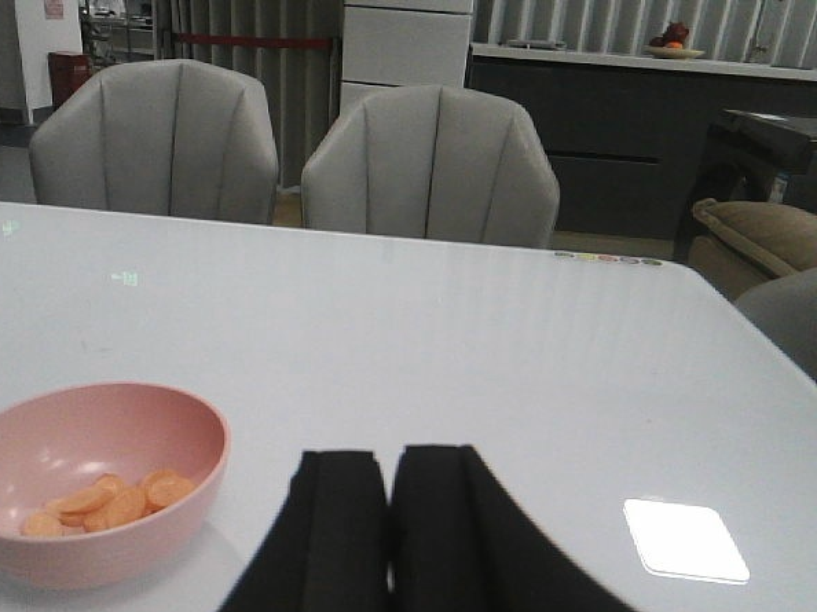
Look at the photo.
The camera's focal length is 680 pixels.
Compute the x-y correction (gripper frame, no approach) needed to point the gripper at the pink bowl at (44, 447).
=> left: 18.7 cm, then down: 13.2 cm
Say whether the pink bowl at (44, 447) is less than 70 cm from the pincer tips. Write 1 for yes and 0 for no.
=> 1
